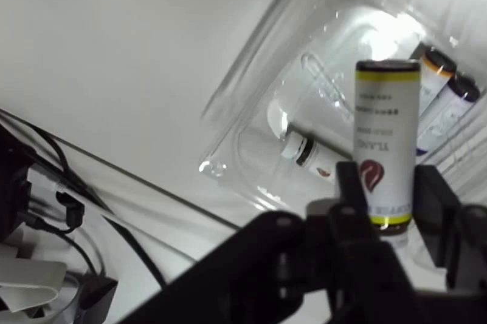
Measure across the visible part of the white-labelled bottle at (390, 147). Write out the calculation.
Real size: about 2.3 cm
Edges: (353, 146), (416, 148)
Size in pixels = sqrt((416 - 353)^2 + (148 - 146)^2) = 63 px
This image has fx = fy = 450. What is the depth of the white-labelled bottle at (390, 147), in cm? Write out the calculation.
Distance from the camera = focal length * real size / size in pixels = 450 * 2.3 / 63 = 16.4 cm
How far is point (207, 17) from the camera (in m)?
0.325
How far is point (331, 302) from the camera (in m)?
0.122
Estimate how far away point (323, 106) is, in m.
0.355
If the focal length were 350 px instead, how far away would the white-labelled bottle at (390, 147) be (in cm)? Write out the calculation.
Distance from the camera = focal length * real size / size in pixels = 350 * 2.3 / 63 = 12.8 cm
